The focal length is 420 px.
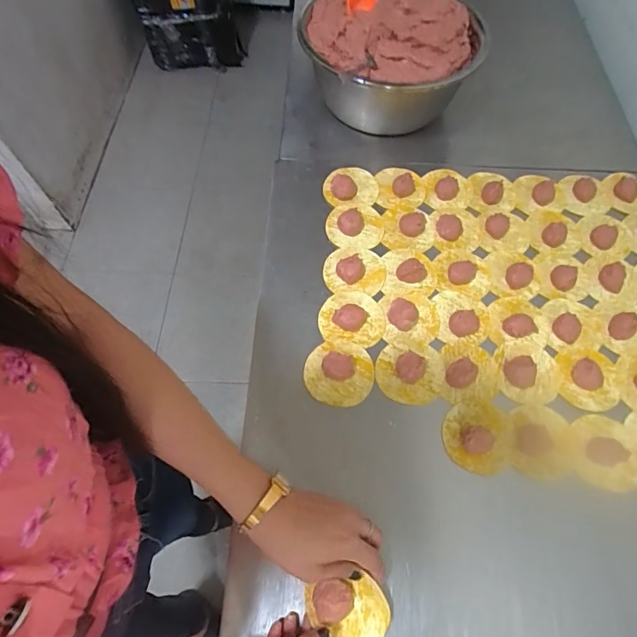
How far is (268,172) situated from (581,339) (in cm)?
148.2

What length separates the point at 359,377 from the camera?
51.0 cm

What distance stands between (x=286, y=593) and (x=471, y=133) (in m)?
0.70

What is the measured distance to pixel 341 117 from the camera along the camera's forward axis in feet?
2.29

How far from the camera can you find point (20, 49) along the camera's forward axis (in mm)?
1572

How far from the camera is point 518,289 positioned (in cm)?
55.8

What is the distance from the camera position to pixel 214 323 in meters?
1.43

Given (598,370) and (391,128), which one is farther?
(391,128)

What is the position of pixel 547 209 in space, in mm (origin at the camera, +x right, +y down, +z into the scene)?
(341, -162, 620)

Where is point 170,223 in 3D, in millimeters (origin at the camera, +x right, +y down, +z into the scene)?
(-569, -366, 1648)

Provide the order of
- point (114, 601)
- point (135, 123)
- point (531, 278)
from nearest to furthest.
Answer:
point (114, 601) < point (531, 278) < point (135, 123)

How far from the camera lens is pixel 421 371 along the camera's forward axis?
1.654 feet

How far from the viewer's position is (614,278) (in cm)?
55.2

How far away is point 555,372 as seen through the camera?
0.52m

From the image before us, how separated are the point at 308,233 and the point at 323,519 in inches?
14.54

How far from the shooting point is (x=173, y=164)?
1799mm

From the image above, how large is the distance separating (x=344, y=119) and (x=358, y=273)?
0.30 m

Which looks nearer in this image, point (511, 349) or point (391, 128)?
point (511, 349)

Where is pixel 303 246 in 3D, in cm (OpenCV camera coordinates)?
(-2.0, -10.0, 58.6)

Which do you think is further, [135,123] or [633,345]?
[135,123]

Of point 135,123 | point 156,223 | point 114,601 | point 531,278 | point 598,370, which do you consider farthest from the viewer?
point 135,123

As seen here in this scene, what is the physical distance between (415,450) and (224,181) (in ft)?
5.05

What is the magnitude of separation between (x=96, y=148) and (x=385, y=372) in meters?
1.68
